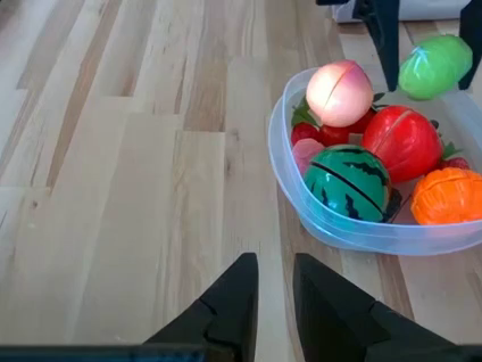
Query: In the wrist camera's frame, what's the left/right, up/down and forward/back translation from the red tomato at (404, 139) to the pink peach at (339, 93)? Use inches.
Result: left 1.5 inches, up 1.5 inches, forward 0.9 inches
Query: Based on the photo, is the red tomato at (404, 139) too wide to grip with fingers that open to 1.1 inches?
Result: yes
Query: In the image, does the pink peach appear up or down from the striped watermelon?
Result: up
